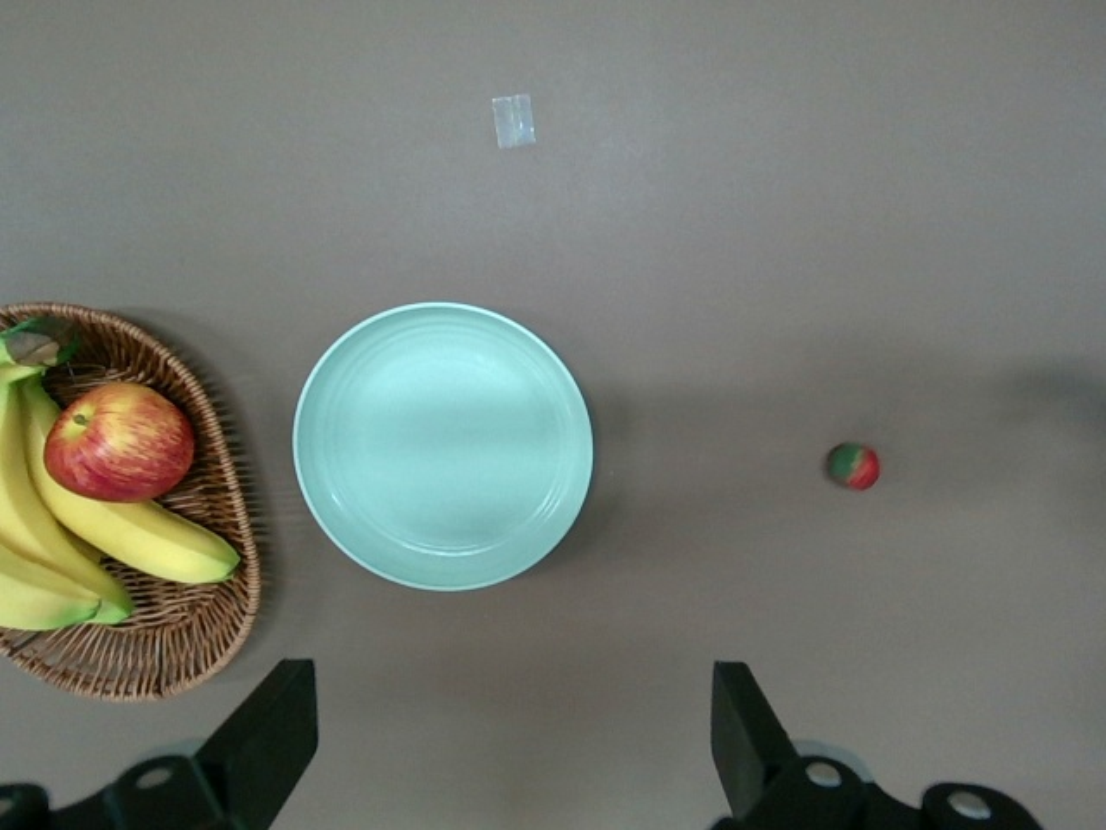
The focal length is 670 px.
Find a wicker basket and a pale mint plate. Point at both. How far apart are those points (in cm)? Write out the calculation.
Wicker basket: at (182, 632), depth ≈ 48.3 cm
Pale mint plate: at (443, 427), depth ≈ 46.1 cm
Gap across the image ≈ 24.4 cm
Depth gap = 48.3 - 46.1 = 2.2 cm
Total distance = √(gap across the image² + depth gap²) = √(24.4² + 2.2²) = 24.5 cm
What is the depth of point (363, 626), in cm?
49.8
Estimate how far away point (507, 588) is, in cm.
49.2
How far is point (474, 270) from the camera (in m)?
0.44
